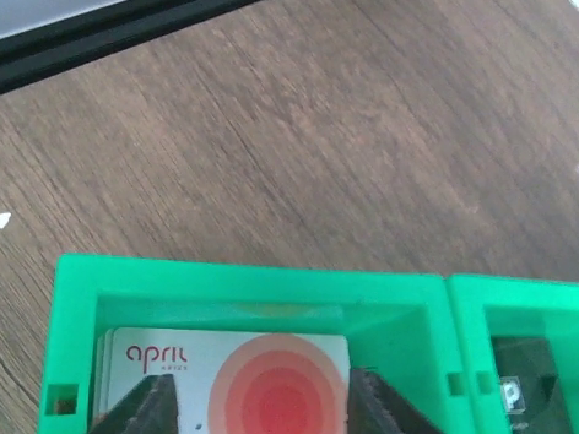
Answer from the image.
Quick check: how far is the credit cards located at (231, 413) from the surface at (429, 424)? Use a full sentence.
The vector from the credit cards located at (231, 413) to the surface at (429, 424) has a length of 10.3 centimetres.

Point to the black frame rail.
(108, 27)

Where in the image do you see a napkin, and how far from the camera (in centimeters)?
I can't find the napkin in this picture.

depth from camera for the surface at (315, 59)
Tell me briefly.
The scene depth at the surface at (315, 59) is 29.3 centimetres.

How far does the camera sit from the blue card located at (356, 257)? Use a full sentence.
I can't tell, because I don't see any blue card.

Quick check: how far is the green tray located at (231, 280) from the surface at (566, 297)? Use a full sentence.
The real-world distance between the green tray located at (231, 280) and the surface at (566, 297) is approximately 12.8 centimetres.

